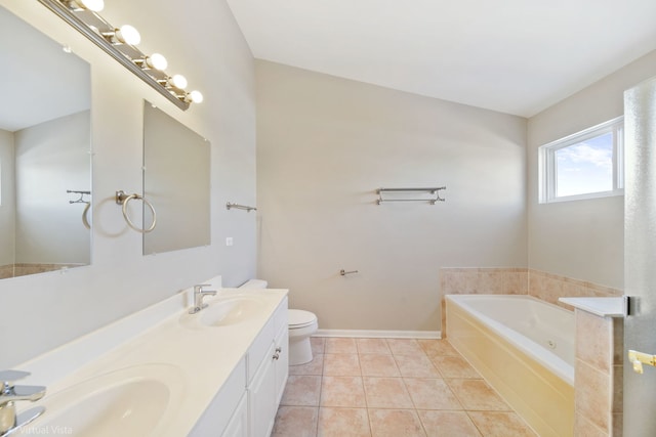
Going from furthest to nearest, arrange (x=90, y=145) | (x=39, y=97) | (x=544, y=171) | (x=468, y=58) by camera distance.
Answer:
(x=544, y=171), (x=468, y=58), (x=90, y=145), (x=39, y=97)

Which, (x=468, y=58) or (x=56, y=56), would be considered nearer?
(x=56, y=56)

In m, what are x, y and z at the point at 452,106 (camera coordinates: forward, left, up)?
(2.74, -1.35, 1.21)

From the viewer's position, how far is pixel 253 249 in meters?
2.65

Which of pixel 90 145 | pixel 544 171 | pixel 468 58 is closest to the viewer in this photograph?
pixel 90 145

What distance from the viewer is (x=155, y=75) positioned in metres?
1.17

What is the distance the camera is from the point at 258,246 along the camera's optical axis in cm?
276

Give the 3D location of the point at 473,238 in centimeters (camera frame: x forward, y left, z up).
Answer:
(276, -159, -22)

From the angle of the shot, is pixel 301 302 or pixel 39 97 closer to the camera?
pixel 39 97

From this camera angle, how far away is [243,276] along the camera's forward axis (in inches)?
92.4

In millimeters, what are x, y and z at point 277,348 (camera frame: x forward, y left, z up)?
(1520, 306, -785)

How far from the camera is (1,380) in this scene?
549 mm

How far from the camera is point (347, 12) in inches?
74.4

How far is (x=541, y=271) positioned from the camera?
8.62 feet

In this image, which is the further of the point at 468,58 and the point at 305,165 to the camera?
the point at 305,165

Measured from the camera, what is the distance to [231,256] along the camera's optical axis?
210cm

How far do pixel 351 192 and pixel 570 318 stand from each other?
7.62ft

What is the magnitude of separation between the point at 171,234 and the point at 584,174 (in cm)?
337

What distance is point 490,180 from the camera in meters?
2.75

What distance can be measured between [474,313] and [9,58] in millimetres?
3006

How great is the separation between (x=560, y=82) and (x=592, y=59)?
0.30m

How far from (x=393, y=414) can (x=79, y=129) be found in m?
2.23

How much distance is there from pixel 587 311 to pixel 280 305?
1544 millimetres
